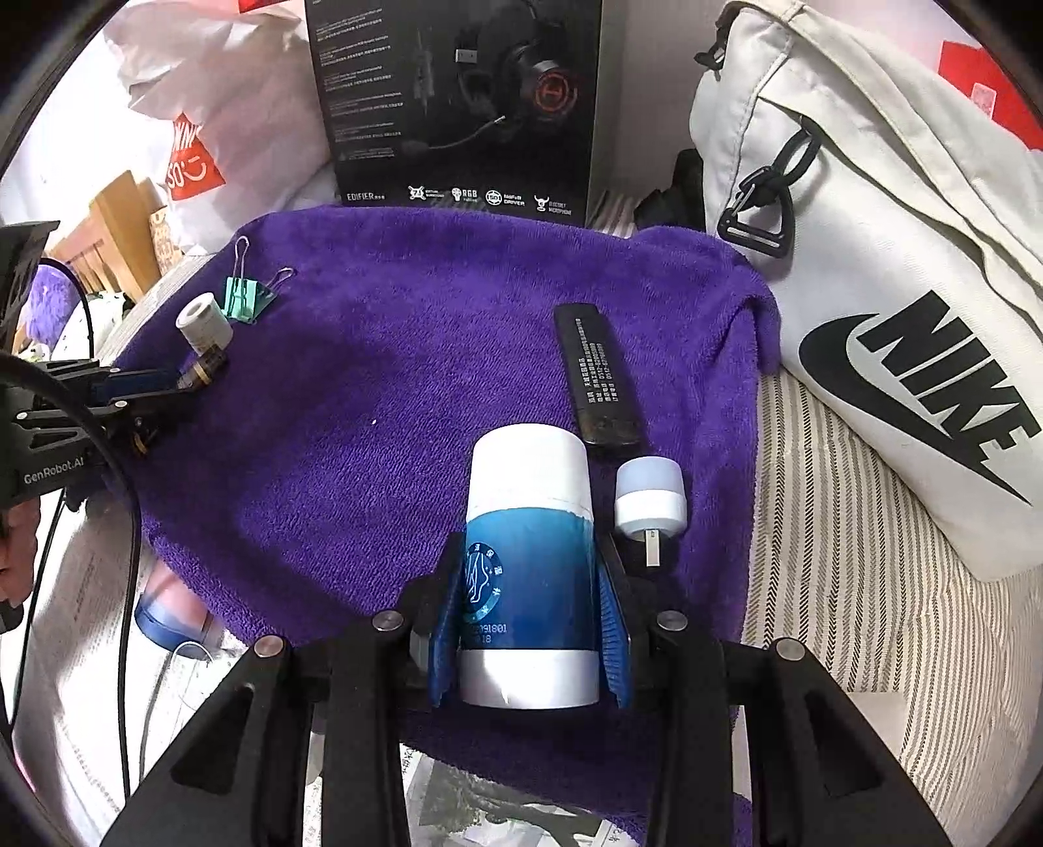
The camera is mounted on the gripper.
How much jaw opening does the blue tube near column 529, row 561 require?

approx. 33 mm

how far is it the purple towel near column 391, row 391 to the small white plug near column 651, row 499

approx. 113 mm

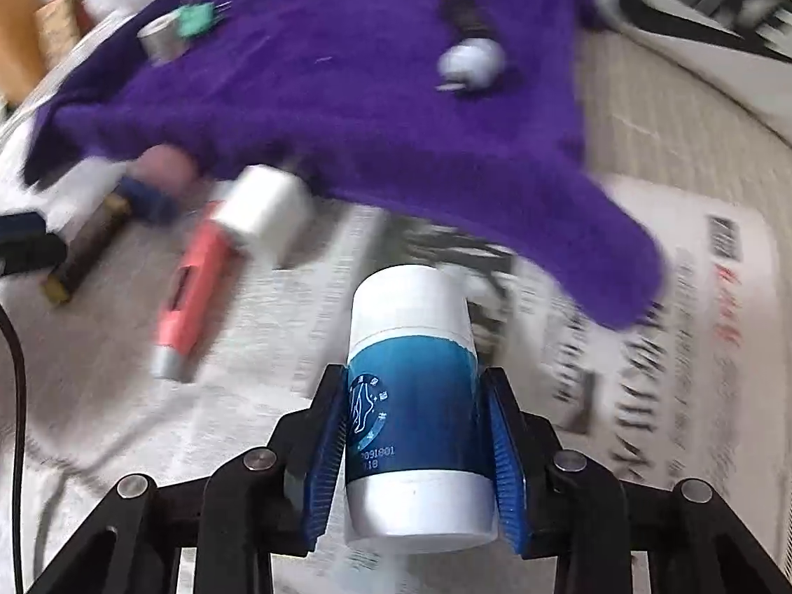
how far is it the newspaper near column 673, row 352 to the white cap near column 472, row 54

approx. 158 mm

